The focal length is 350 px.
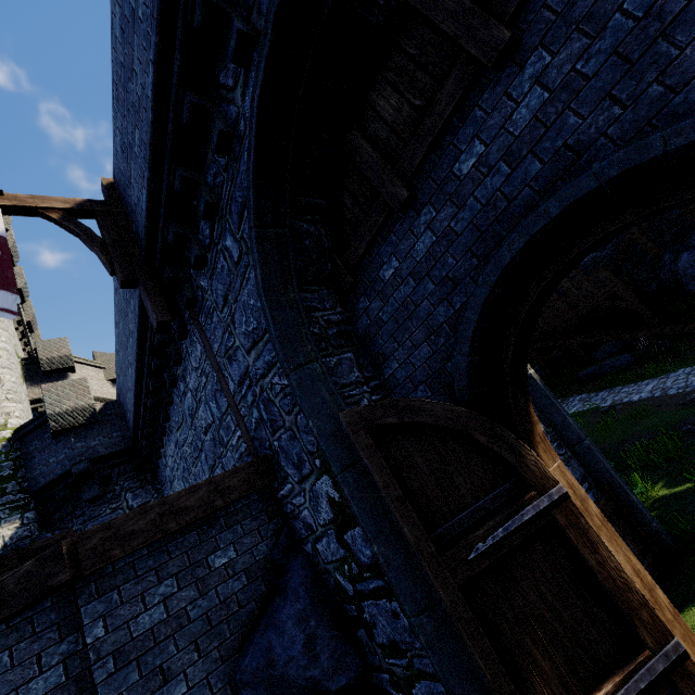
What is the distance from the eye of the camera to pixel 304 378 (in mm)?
3814

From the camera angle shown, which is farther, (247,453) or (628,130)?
(247,453)

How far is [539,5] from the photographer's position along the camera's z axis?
2553mm

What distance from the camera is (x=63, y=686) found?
3.64m

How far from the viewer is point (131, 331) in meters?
9.01

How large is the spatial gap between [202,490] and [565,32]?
19.0 ft

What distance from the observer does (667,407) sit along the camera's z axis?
1053 cm

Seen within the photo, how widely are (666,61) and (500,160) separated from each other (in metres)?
1.06

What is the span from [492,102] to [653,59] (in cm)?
105

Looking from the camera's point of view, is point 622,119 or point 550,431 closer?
point 622,119

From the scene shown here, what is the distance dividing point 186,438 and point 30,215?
5606 millimetres

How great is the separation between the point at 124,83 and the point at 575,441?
30.7 ft

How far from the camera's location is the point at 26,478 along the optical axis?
484 inches

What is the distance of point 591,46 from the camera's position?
238 centimetres

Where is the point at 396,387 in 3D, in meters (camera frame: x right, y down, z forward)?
(0.62, 0.50, 4.34)

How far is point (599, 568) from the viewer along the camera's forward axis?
268 cm

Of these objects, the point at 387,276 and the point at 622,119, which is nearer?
the point at 622,119

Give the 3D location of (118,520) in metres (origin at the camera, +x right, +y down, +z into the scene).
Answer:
(-2.65, 2.01, 4.03)

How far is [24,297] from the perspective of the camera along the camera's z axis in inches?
815

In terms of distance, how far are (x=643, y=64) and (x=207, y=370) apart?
21.9ft

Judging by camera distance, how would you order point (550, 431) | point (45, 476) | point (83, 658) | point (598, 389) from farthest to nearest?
1. point (598, 389)
2. point (45, 476)
3. point (550, 431)
4. point (83, 658)

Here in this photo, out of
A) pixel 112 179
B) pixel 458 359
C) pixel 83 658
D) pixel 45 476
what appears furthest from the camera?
pixel 45 476

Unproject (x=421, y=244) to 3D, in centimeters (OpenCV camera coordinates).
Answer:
(79, -109, 369)
